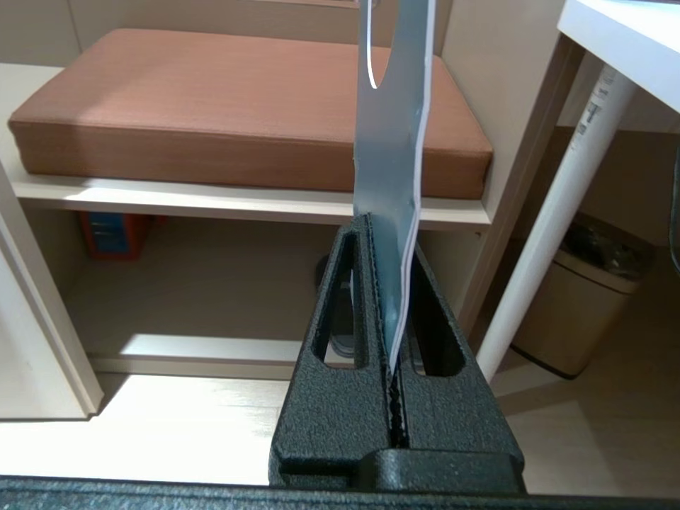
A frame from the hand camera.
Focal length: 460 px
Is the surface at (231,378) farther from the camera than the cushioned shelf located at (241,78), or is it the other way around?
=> Probably the surface at (231,378).
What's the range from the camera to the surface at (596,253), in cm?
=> 85.0 centimeters or so.
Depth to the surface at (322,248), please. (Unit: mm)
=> Close to 1130 millimeters.
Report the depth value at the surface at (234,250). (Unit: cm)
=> That's 110.3 centimeters.
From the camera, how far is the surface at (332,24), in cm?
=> Its depth is about 96.0 centimeters.
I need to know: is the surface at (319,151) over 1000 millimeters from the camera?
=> no
